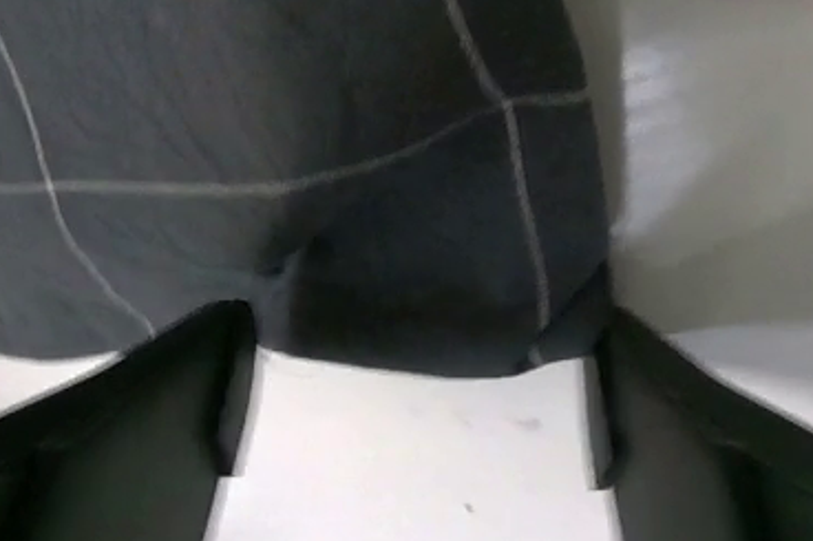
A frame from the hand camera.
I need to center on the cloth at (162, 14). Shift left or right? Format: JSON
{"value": "left"}
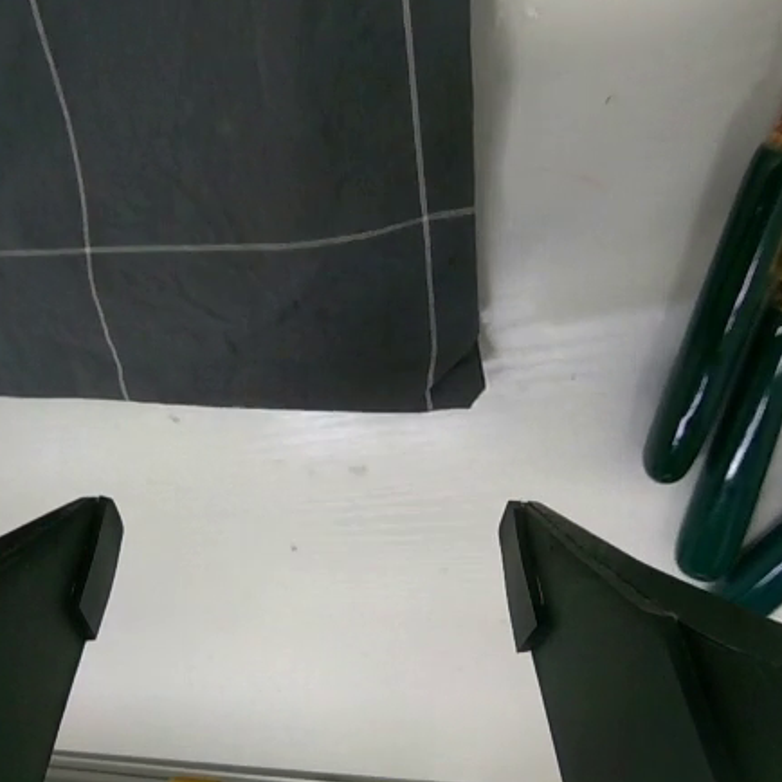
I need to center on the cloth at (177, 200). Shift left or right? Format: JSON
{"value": "left"}
